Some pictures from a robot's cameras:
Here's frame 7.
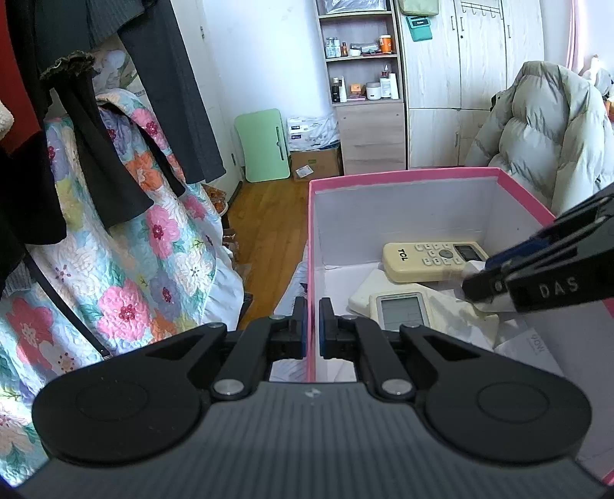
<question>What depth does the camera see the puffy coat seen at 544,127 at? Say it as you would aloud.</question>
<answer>Six hundred forty-nine millimetres</answer>
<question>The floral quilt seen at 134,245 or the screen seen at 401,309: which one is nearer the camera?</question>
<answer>The screen</answer>
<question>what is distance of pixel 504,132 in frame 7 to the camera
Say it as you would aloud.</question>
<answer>Eight hundred seventy-four millimetres</answer>
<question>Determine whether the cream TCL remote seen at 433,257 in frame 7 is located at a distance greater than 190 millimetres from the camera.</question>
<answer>Yep</answer>
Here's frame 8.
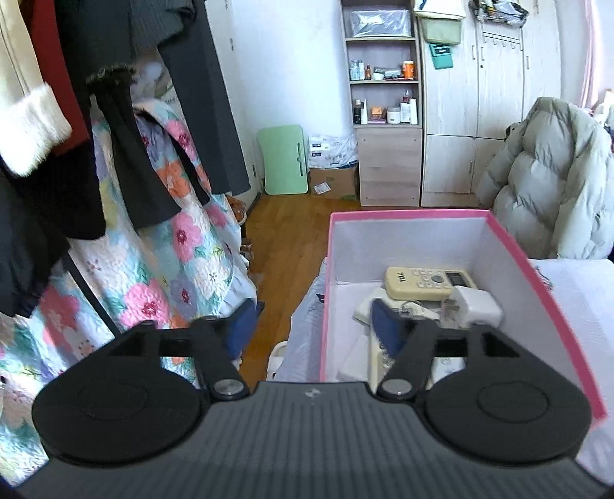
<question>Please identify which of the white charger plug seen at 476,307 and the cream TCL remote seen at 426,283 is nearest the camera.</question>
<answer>The white charger plug</answer>
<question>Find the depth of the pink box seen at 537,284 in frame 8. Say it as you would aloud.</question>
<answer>Two hundred two millimetres</answer>
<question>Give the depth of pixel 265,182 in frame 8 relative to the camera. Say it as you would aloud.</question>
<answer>Two thousand four hundred thirty-four millimetres</answer>
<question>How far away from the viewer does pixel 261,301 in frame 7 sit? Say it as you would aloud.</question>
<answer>One thousand two hundred sixty-two millimetres</answer>
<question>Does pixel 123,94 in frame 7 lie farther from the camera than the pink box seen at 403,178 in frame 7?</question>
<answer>Yep</answer>
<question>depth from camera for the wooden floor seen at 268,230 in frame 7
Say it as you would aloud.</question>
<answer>One thousand seven hundred thirty millimetres</answer>
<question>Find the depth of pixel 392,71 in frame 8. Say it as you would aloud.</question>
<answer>One thousand six hundred forty-three millimetres</answer>
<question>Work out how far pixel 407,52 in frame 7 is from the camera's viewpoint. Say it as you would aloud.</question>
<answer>One thousand four hundred four millimetres</answer>
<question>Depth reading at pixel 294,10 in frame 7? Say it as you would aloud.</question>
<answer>One thousand five hundred thirty-nine millimetres</answer>
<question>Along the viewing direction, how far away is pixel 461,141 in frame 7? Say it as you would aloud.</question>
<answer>One thousand six hundred eighty-five millimetres</answer>
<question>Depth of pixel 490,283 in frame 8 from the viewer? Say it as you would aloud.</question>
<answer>Two hundred ninety-nine millimetres</answer>
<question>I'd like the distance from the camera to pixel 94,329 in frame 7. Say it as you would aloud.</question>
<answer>Four hundred eighty-four millimetres</answer>
